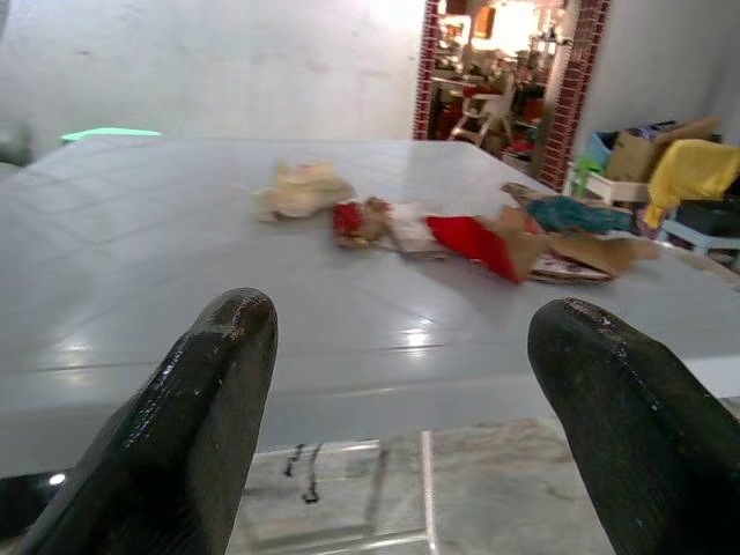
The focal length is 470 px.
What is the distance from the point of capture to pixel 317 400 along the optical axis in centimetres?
27.0

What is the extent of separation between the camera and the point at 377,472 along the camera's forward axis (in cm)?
110.2

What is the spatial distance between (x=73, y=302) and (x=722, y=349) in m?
0.469

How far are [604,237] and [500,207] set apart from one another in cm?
15.3

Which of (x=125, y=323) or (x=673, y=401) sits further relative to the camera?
(x=125, y=323)

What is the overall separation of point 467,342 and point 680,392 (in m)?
0.261

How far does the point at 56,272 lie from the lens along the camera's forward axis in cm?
38.2

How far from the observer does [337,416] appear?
27.5cm

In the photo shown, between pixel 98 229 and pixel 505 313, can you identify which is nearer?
pixel 505 313

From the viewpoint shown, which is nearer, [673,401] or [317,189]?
[673,401]

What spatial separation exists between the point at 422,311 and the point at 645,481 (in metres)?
0.292

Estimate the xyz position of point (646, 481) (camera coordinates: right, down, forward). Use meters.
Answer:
(0.038, 0.028, 0.066)

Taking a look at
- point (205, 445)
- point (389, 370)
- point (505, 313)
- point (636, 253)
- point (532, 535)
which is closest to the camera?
point (205, 445)

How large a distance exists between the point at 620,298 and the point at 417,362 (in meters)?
0.209

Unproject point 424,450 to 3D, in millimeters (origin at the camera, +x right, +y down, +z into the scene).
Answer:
(84, 285, 784)

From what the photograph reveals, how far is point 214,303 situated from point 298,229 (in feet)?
1.328

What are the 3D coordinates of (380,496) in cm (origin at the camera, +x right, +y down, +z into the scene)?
(1.5, 47.9, 103.8)

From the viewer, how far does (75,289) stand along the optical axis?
35.8cm

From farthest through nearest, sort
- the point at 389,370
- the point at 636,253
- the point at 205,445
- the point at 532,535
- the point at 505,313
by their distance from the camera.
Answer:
the point at 532,535
the point at 636,253
the point at 505,313
the point at 389,370
the point at 205,445

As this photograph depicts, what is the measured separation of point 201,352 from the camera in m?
0.072

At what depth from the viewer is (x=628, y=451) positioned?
69 mm

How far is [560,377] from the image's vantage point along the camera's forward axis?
3.60 inches

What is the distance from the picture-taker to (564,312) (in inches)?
3.74
